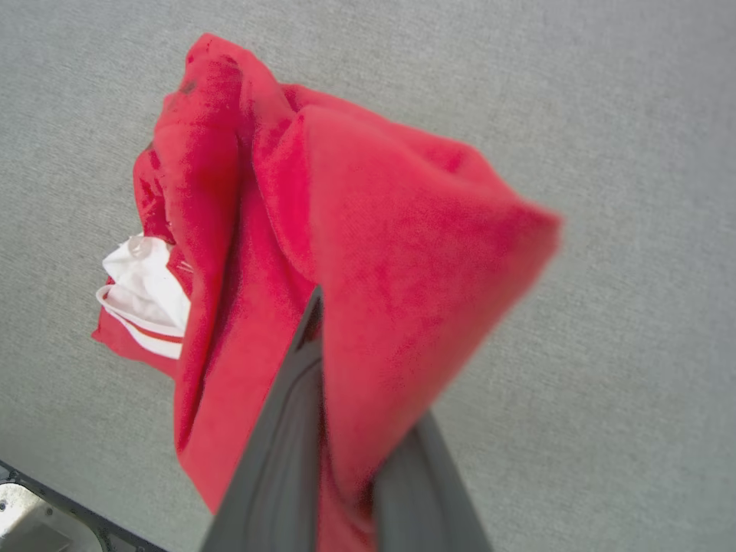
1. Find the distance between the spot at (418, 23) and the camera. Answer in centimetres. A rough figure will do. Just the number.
25
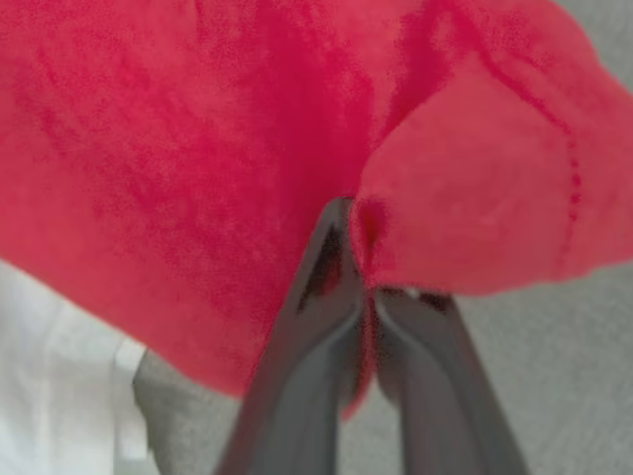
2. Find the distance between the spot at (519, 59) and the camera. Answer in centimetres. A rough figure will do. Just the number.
15
